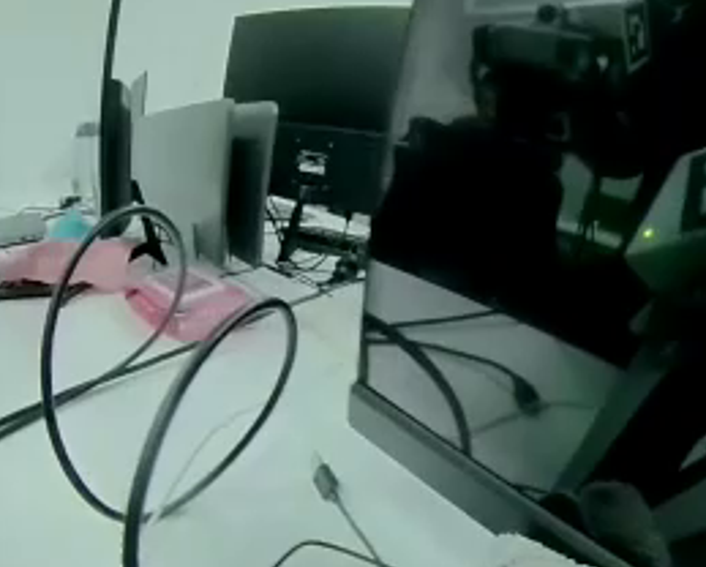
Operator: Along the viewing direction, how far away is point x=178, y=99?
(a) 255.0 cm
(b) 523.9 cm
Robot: a
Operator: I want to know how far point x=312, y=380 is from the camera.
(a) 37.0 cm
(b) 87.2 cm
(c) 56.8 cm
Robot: a
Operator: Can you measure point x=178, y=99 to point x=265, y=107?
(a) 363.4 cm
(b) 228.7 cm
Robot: b
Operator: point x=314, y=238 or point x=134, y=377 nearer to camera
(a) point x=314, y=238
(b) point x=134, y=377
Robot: b
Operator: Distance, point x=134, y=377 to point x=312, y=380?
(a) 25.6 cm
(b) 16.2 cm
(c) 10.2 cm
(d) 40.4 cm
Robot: b
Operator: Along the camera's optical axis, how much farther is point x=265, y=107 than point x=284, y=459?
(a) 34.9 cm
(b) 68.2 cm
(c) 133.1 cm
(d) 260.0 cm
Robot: a
